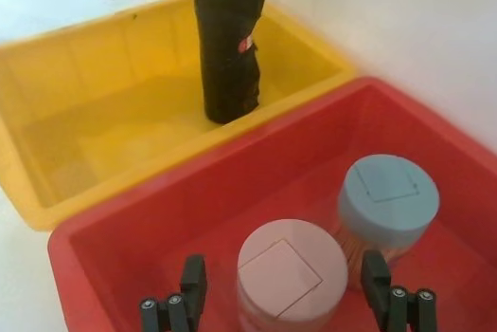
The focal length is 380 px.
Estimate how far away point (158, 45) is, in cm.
35.1
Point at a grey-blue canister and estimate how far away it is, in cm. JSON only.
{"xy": [387, 195], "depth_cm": 19.4}
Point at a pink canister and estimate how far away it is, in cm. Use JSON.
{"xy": [292, 271], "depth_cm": 16.5}
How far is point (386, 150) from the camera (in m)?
0.290
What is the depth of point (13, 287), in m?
0.239
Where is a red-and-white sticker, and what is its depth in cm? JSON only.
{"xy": [244, 46], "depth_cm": 28.6}
